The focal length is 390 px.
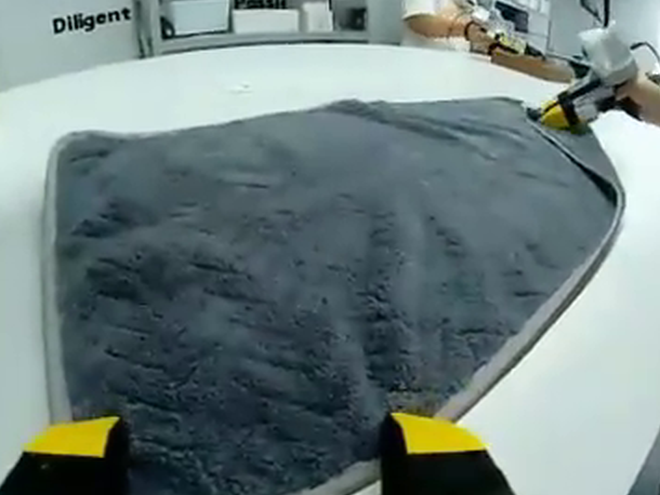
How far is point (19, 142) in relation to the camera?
349 mm

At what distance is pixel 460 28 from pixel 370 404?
5.557 ft

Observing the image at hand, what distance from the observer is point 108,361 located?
0.13 m

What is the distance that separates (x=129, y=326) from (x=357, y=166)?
206 millimetres

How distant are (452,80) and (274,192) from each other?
0.67 m

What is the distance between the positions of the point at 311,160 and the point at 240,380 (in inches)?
7.90

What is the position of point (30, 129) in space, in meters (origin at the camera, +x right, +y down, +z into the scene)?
(-0.382, -0.160, 0.387)

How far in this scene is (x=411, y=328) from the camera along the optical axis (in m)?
0.16

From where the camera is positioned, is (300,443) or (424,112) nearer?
(300,443)

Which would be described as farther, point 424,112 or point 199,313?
point 424,112

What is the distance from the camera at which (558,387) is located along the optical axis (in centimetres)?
14.7

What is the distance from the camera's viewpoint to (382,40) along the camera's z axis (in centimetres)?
180.4

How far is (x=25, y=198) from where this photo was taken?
0.24 meters

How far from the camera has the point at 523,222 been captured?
25.2 centimetres

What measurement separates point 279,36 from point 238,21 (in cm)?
29.0

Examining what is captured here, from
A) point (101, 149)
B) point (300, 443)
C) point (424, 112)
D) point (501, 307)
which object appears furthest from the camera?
point (424, 112)

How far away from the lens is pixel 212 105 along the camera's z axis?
0.45 metres

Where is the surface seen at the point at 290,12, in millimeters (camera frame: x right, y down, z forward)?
(-196, -1601, 2337)

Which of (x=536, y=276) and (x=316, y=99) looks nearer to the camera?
(x=536, y=276)

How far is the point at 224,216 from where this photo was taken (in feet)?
0.70

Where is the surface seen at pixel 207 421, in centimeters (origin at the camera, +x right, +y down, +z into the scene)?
(-3.9, 5.9, 11.8)

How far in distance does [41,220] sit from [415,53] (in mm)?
1285

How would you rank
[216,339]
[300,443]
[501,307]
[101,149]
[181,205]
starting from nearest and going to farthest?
[300,443], [216,339], [501,307], [181,205], [101,149]
